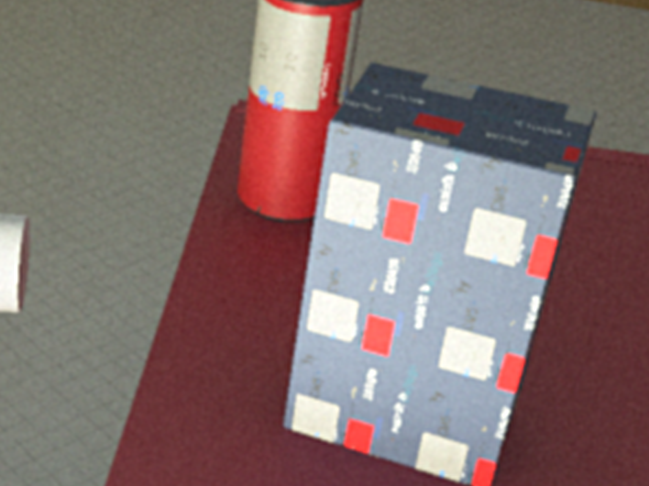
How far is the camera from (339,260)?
0.58 metres

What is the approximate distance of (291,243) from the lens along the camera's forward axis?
30.05 inches

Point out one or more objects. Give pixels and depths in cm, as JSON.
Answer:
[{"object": "can", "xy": [298, 84], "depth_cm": 73.0}, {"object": "box", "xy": [432, 267], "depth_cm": 56.9}]

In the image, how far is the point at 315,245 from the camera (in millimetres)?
580

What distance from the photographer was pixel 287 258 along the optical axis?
75.0 centimetres

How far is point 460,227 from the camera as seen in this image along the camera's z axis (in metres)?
0.56

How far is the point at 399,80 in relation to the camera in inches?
23.02

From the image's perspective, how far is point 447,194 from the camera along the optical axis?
1.808ft
